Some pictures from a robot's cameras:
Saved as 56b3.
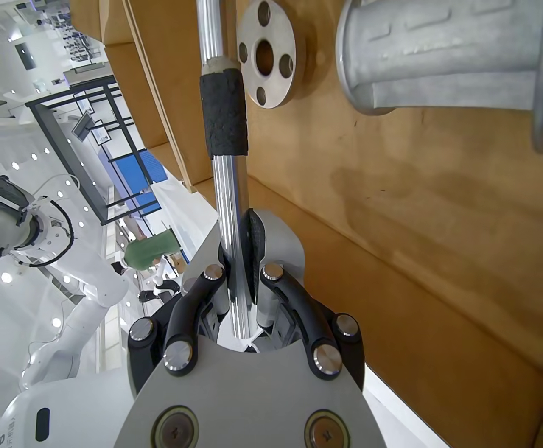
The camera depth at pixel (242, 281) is 103 millimeters.
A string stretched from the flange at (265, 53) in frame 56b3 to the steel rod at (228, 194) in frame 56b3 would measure 102 millimeters.
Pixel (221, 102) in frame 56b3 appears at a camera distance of 76 millimeters.
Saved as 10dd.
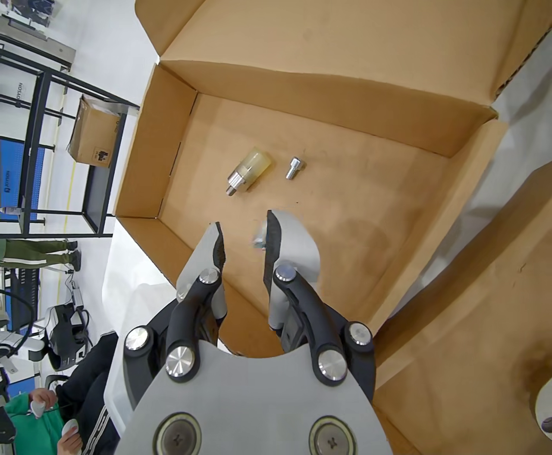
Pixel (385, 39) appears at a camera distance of 129 millimeters.
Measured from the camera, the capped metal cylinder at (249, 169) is 226 millimeters away.
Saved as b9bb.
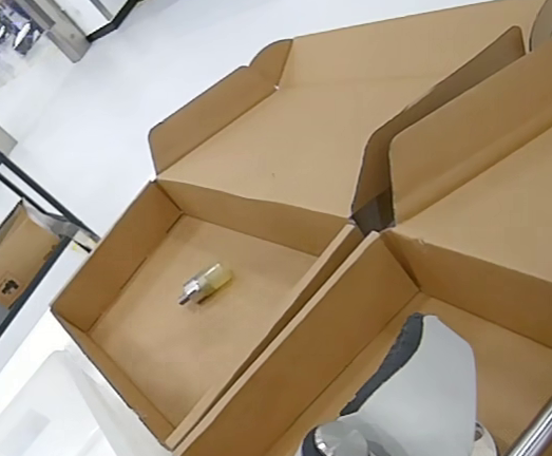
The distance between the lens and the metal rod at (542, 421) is 300 millimeters.
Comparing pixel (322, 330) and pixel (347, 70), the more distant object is pixel (347, 70).
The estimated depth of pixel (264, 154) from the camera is 555 millimeters.
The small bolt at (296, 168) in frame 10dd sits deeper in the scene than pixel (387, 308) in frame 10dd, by 96 millimeters.
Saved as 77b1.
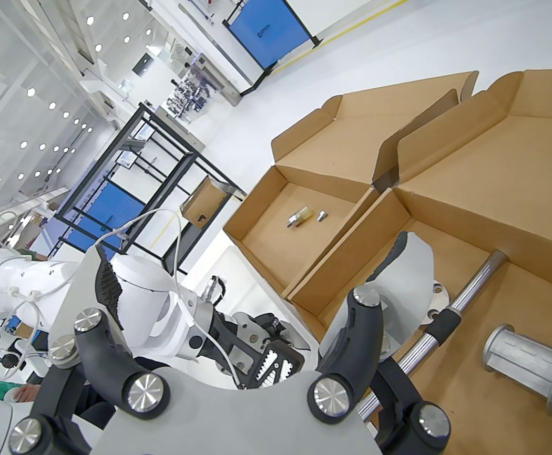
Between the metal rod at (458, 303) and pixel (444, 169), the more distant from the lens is pixel (444, 169).
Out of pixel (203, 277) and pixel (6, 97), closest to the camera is pixel (203, 277).
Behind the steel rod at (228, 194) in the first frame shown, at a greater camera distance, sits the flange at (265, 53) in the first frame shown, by 41 millimeters.
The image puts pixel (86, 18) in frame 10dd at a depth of 2534 millimeters.
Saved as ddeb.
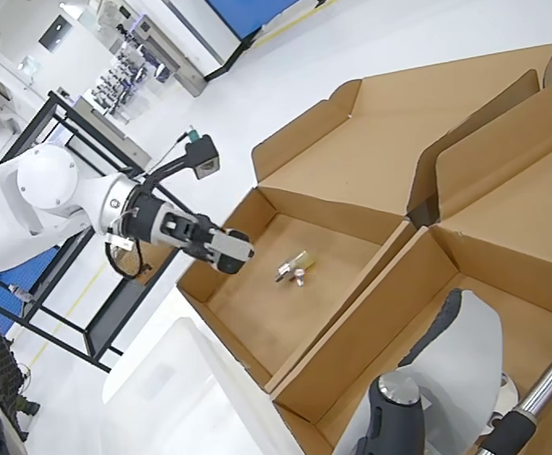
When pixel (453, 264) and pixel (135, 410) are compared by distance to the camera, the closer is pixel (453, 264).
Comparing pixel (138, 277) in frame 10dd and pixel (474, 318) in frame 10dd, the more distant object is pixel (138, 277) in frame 10dd.
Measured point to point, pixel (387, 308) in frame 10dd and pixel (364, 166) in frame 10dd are 117 millimeters apart.
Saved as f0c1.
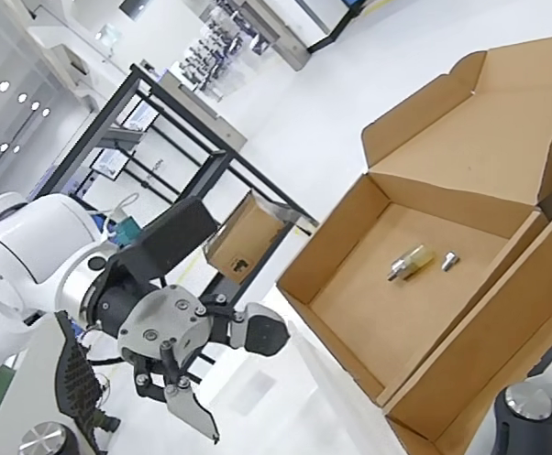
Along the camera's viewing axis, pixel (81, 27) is 4924 millimeters out.
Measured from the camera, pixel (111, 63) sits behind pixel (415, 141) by 4398 millimeters.
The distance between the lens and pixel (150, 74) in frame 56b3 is 184 millimeters.
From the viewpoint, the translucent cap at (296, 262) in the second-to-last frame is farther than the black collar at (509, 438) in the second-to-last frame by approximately 295 millimeters.
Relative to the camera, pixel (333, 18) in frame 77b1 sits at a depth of 2810 millimeters.
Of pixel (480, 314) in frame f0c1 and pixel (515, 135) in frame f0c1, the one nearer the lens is pixel (480, 314) in frame f0c1.
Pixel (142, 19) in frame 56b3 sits 158 millimeters from the camera.
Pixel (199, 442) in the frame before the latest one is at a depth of 462 millimeters.
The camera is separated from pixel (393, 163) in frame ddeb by 483 millimeters.
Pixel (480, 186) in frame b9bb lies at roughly 386 millimeters from the camera.
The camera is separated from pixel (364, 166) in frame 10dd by 178 millimeters.
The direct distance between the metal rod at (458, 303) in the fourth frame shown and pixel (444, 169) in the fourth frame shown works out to 167 millimeters.
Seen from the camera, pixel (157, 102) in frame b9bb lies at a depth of 2759 millimeters.
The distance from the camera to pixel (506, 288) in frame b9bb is 334 millimeters.
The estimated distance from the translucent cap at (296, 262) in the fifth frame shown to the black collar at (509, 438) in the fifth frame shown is 330 millimeters.
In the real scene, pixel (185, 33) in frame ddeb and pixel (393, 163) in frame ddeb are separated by 3953 millimeters, point to point.
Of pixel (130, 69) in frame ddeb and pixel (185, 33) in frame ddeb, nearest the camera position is pixel (185, 33) in frame ddeb.
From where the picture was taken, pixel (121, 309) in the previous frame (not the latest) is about 1372 millimeters away.
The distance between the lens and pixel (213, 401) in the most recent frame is 711 millimeters.
